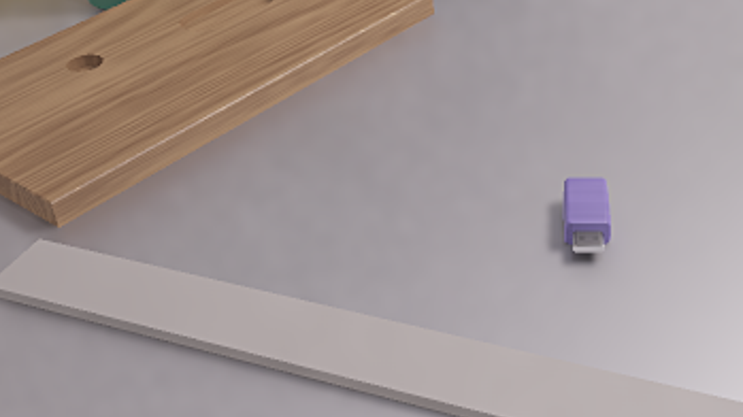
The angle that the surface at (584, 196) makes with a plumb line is 90 deg.
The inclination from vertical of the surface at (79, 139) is 90 deg.
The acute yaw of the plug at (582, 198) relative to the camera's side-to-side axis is 83 deg.
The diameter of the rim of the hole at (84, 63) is 1.3 cm.
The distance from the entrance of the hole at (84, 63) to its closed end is 0.4 cm.
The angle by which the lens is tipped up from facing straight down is 56 deg.
